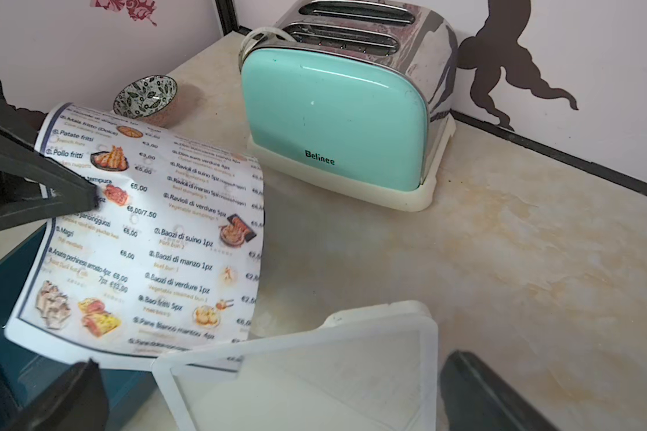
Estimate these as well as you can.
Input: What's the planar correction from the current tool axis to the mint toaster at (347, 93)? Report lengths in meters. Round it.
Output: 0.08 right / 0.05 down
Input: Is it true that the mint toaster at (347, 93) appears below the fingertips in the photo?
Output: no
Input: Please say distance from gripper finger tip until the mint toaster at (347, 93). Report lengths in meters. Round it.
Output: 0.37
